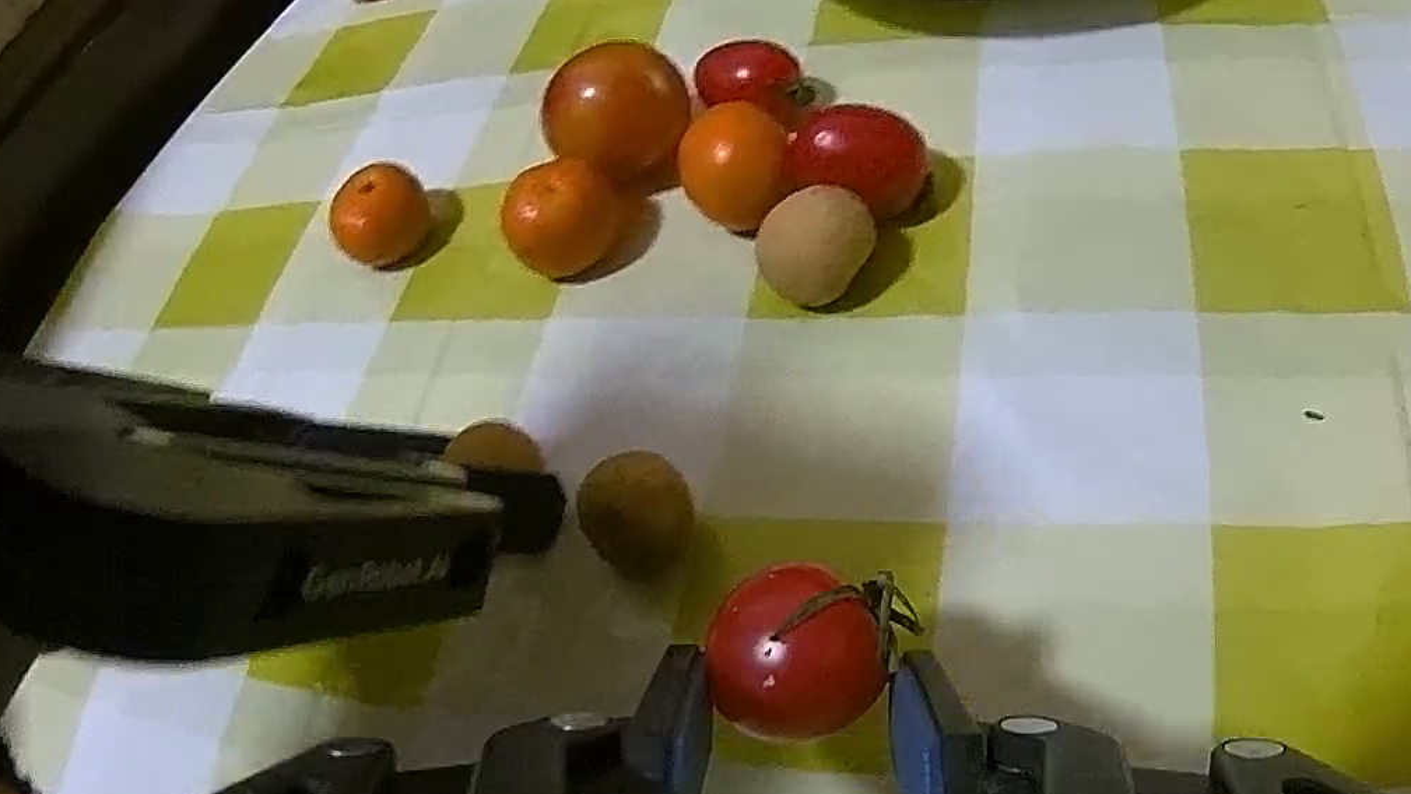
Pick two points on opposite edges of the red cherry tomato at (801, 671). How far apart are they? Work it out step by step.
Real size ≈ 2.5 cm
Opposite edges: (788, 741), (822, 564)
Size in the image = √((822 − 788)² + (741 − 564)²) = 180 px
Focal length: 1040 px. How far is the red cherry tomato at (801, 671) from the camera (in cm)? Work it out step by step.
Depth = focal length × real size ÷ size in the image = 1040 × 2.5 ÷ 180 = 14.4 cm
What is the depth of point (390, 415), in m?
0.271
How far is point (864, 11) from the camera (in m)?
0.326
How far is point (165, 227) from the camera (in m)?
0.349
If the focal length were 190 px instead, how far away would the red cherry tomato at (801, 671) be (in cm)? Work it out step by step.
Depth = focal length × real size ÷ size in the image = 190 × 2.5 ÷ 180 = 2.6 cm
